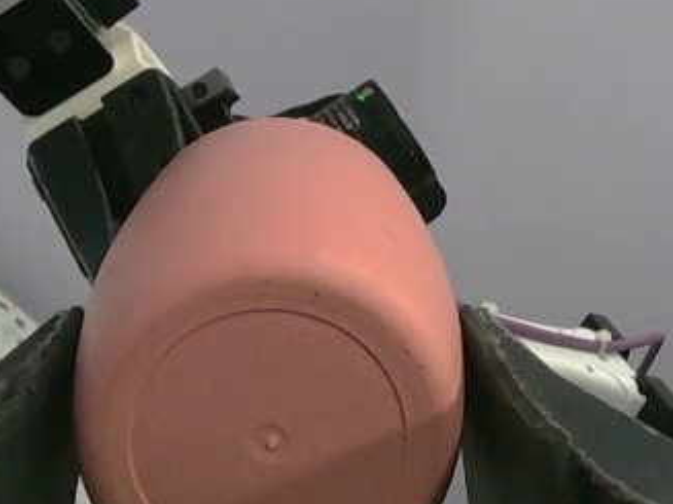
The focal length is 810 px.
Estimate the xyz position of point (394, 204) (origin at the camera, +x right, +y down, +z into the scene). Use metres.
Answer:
(0.010, -0.008, 0.134)

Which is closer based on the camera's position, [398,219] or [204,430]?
[204,430]

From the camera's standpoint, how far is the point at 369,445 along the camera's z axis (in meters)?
0.111

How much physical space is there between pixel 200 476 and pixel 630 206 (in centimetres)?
79.2

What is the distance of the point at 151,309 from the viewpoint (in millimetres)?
105

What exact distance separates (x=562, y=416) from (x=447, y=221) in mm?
773

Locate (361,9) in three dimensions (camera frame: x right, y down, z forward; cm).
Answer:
(2.5, -25.0, 80.9)

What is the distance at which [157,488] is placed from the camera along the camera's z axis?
111 mm

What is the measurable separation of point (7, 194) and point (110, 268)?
87.1 cm

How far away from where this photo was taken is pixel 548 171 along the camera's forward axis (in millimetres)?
832

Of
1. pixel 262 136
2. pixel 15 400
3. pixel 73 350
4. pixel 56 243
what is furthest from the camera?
pixel 56 243

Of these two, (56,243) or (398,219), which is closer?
(398,219)

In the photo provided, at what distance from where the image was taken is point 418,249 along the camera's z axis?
12.6 cm

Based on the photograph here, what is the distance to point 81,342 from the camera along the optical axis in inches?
4.56

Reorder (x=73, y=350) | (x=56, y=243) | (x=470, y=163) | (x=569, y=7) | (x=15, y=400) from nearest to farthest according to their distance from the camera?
(x=15, y=400)
(x=73, y=350)
(x=569, y=7)
(x=470, y=163)
(x=56, y=243)

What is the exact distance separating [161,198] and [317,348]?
40 millimetres

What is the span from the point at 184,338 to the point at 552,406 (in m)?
0.047

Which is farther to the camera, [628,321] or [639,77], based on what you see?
[628,321]

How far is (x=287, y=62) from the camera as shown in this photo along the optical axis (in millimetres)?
837

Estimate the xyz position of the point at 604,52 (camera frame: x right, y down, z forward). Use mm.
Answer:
(267, -199, 789)

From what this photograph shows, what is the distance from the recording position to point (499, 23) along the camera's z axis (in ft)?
2.607

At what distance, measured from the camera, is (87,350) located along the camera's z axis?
113 mm
